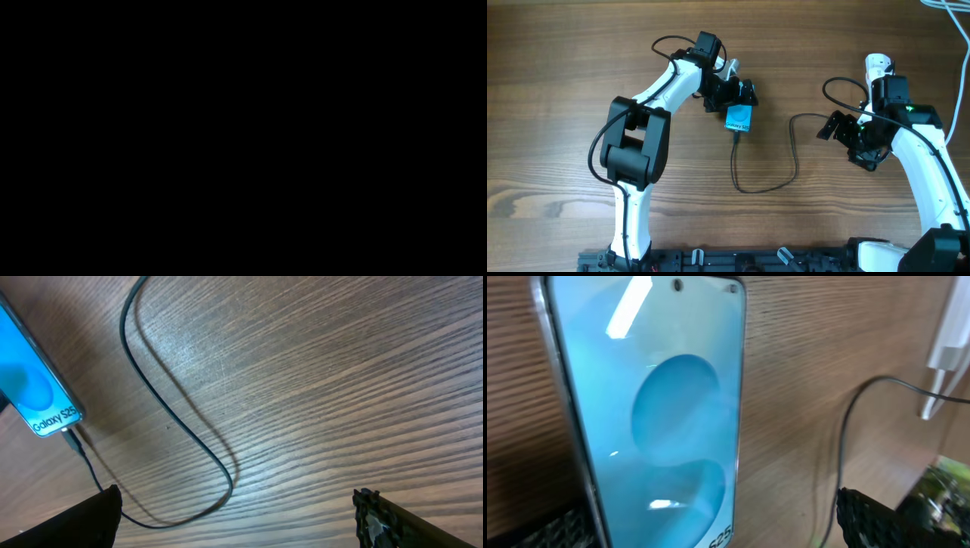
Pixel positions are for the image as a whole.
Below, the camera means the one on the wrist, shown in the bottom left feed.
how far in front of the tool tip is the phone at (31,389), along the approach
In the gripper's forward direction, the gap from the tips to the phone at (31,389) measures 165 millimeters.
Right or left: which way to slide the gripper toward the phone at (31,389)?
With the gripper as reference, the phone at (31,389) sits to the left.
